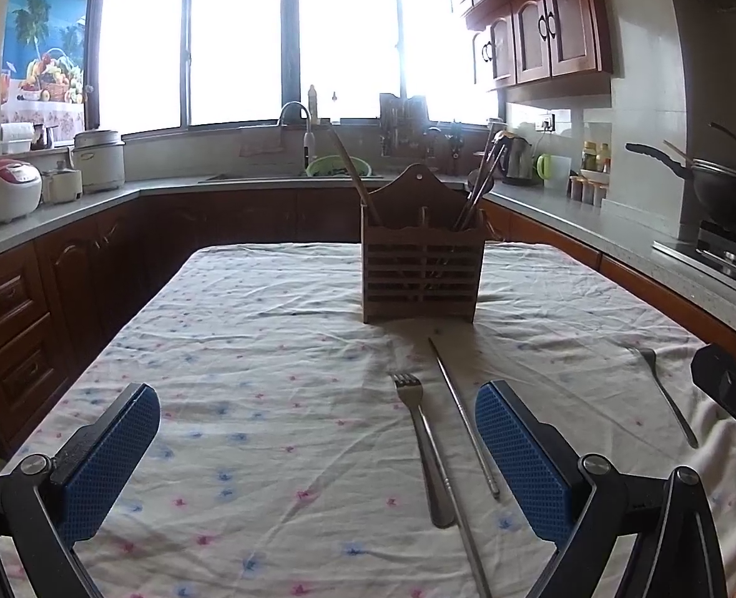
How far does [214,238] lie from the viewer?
1.548 meters

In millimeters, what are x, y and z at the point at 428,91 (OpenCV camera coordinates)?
(403, -1239, 2079)

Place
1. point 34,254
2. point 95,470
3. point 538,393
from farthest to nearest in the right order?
point 34,254, point 538,393, point 95,470

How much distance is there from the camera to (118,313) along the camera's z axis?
4.296 ft

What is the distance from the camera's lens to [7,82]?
3.206 ft

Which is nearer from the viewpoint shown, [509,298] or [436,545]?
[436,545]

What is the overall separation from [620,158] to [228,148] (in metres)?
1.873

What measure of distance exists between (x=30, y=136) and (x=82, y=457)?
200.7 centimetres

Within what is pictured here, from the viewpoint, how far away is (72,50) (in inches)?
56.20

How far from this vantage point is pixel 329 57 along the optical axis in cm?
195.1

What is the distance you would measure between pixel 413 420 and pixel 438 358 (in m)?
0.101

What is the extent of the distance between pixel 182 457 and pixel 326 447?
106 mm

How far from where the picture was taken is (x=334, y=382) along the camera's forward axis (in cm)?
34.4

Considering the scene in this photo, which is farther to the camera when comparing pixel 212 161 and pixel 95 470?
pixel 212 161

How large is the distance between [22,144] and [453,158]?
213.5 cm

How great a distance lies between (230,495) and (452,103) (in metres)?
2.384

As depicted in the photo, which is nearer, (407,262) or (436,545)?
(436,545)

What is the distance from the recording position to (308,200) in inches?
60.29

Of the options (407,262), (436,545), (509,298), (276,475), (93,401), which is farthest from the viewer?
(509,298)

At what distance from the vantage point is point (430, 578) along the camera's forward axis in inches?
6.73

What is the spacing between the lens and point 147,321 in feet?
1.408

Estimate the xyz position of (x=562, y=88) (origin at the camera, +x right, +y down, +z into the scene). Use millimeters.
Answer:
(873, -865, 1324)

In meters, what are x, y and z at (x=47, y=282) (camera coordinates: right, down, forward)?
(-0.940, -0.033, 0.850)
